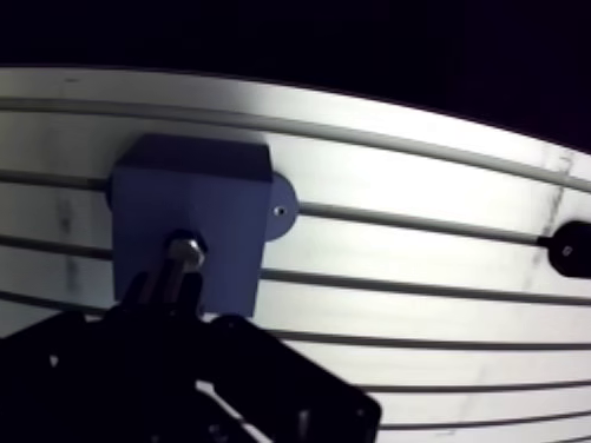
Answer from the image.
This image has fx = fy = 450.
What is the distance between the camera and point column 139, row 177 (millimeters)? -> About 196 mm
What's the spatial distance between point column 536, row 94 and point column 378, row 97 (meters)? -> About 0.114 m
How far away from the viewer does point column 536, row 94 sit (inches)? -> About 10.5 in
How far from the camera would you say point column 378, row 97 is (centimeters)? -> About 26.2 cm
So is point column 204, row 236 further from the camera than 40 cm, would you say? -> No
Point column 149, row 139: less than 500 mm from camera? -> Yes
